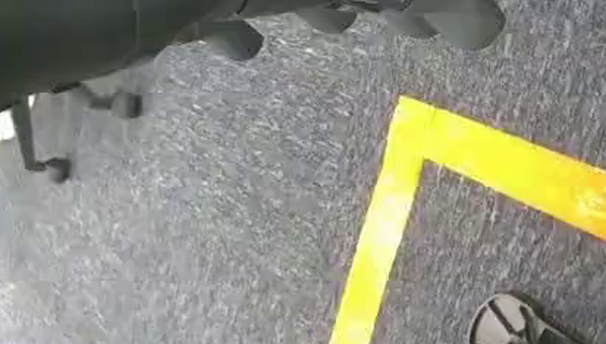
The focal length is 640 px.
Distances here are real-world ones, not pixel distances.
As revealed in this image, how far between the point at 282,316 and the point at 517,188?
0.36 m

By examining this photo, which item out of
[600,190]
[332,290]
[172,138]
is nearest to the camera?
[600,190]

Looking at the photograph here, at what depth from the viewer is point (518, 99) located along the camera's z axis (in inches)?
22.47

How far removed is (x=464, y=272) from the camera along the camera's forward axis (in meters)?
0.61

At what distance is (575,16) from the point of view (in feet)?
1.76

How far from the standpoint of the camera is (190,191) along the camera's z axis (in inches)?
37.58

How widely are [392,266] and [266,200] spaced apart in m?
0.22

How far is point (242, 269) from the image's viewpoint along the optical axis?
2.818 ft

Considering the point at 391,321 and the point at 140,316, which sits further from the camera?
the point at 140,316

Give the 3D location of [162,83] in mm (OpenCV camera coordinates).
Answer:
(-223, -142, 1012)

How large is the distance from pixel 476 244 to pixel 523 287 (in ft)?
0.19

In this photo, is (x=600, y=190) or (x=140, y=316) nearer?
(x=600, y=190)

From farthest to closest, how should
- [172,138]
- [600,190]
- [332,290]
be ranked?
[172,138]
[332,290]
[600,190]

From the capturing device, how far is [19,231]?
1426 mm

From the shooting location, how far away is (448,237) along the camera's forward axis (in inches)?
24.53

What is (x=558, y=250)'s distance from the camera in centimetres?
54.2

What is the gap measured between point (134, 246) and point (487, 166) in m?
0.67

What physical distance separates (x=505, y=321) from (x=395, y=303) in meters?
0.13

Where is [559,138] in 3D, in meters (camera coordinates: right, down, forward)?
(0.222, -0.029, 0.543)

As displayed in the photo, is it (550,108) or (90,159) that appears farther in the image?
(90,159)

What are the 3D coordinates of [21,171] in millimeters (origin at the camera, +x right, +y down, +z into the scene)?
(-623, -3, 1422)

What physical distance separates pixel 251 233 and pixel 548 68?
443mm

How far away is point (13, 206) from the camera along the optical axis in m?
1.46
